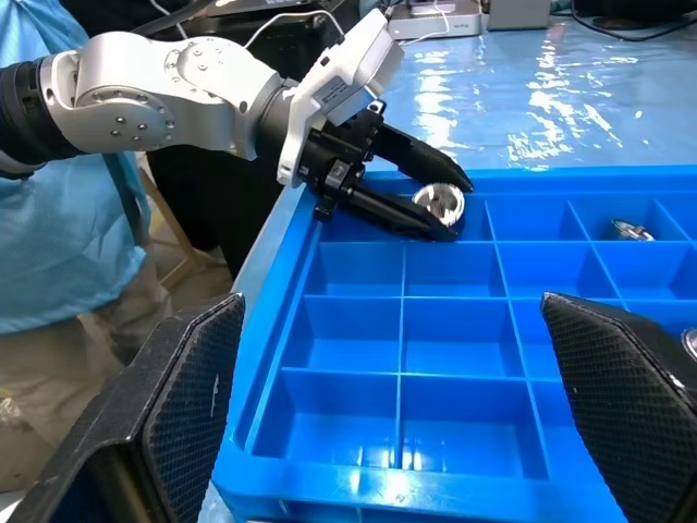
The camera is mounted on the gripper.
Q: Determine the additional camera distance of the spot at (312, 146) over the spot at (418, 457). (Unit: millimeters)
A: 58 mm
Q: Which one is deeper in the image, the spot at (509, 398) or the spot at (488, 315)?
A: the spot at (488, 315)
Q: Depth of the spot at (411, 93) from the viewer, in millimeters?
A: 625 mm
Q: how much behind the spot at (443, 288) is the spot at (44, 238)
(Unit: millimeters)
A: 282 mm
